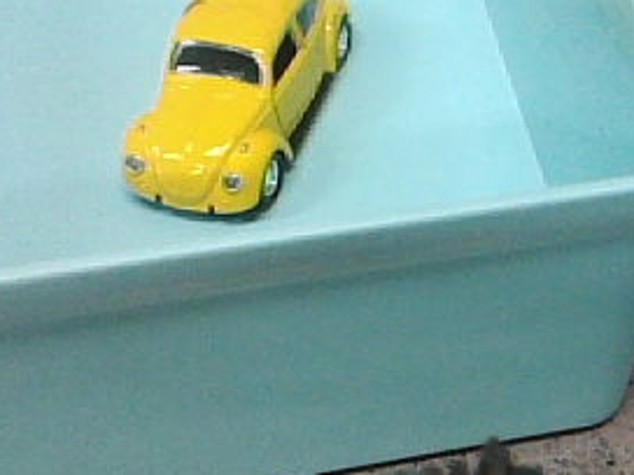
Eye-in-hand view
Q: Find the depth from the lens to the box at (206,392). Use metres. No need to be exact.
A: about 0.26 metres
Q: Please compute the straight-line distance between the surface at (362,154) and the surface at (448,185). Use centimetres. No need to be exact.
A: about 3 centimetres
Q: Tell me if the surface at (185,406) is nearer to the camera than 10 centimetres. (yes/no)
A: no
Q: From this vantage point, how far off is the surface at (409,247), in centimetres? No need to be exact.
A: about 22 centimetres
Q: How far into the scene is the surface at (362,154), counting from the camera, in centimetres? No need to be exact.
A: about 37 centimetres
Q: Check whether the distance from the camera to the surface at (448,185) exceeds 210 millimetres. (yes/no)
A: yes
